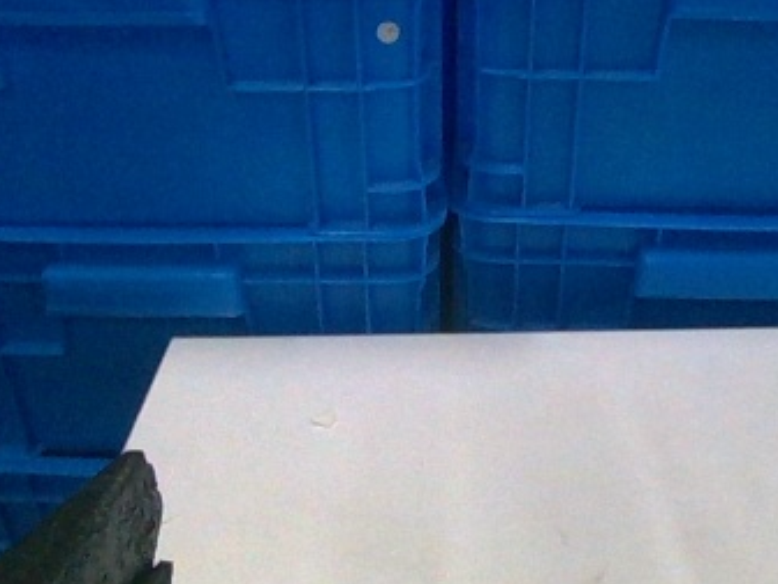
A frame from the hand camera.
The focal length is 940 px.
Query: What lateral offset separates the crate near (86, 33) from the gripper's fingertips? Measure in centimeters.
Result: That's 18.1 cm to the left.
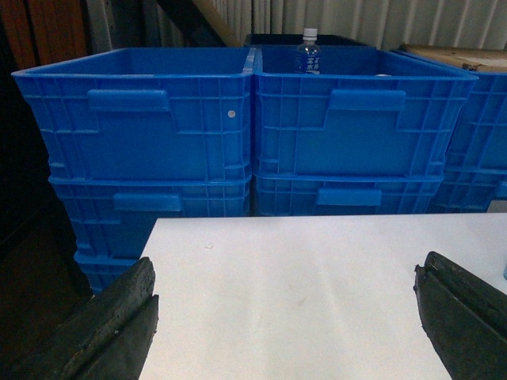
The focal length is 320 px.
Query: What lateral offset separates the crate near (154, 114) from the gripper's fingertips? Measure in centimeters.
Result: That's 14.8 cm to the left.
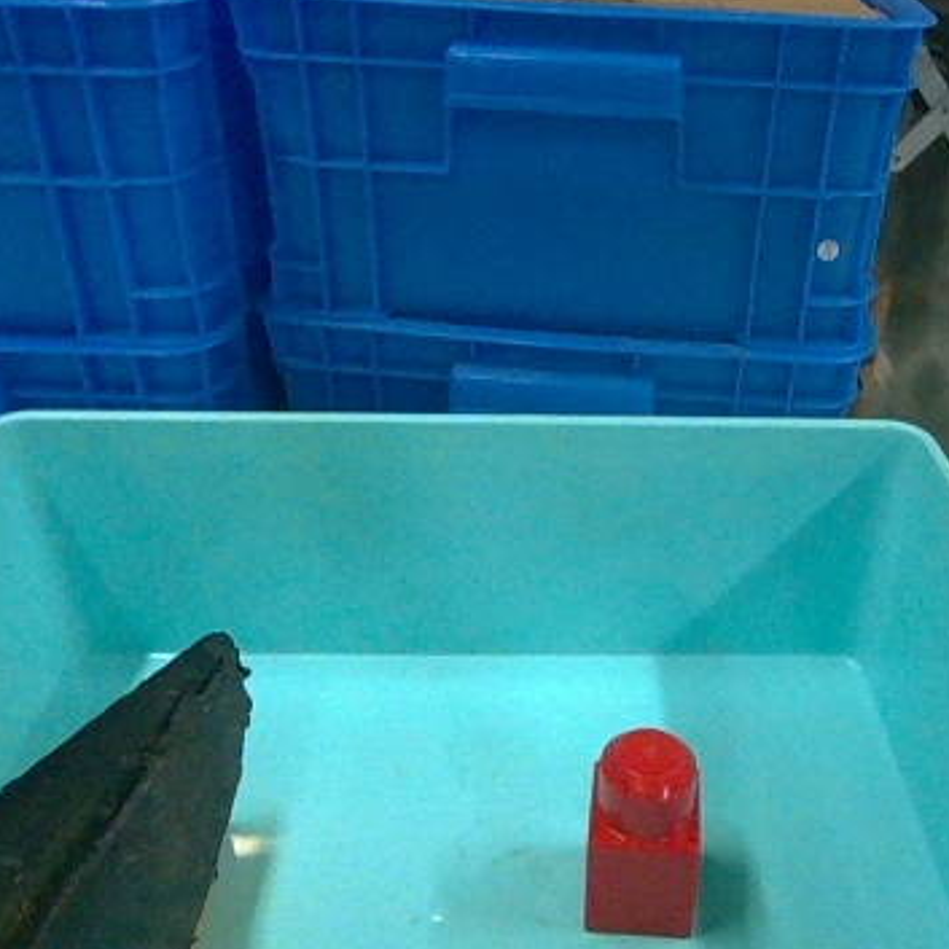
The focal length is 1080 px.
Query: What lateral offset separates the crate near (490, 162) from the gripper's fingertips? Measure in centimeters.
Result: That's 6.3 cm to the left.
